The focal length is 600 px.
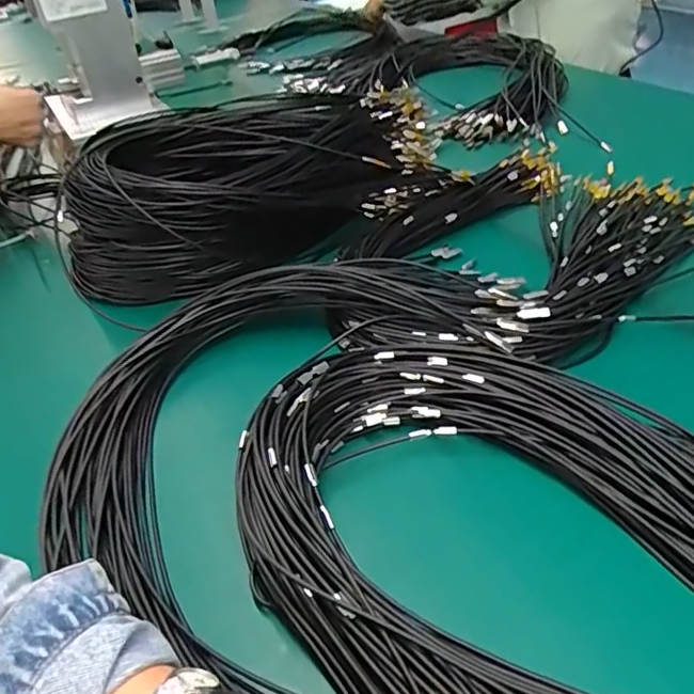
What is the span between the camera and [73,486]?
46.2cm

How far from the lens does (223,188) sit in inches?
25.56

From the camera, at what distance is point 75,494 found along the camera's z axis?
0.45 m

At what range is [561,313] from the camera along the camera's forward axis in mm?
559

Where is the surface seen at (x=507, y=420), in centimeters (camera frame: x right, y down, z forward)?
(12.6, 5.7, 47.1)

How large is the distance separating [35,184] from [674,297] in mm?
843

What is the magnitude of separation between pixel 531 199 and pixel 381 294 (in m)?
0.33

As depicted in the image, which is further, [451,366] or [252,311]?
[252,311]

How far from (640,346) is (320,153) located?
0.42 m

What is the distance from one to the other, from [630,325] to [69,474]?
0.51 meters

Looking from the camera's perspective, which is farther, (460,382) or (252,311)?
(252,311)

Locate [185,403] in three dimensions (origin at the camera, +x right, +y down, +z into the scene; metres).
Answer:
(-0.158, 0.055, 0.584)

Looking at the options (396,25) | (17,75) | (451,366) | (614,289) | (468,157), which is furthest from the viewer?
(396,25)

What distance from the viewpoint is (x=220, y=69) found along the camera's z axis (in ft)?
4.40

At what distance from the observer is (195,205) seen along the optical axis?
639 millimetres

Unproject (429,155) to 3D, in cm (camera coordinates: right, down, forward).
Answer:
(11.3, -26.2, 82.0)

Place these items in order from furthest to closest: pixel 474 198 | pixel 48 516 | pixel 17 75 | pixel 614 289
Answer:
1. pixel 17 75
2. pixel 474 198
3. pixel 614 289
4. pixel 48 516

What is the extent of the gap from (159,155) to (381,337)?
43.2cm

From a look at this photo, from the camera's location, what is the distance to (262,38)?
1.69 m

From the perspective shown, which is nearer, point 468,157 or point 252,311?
point 252,311

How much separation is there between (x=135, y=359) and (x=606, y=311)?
453mm

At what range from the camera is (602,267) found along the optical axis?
63.3 centimetres

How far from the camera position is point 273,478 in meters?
0.41
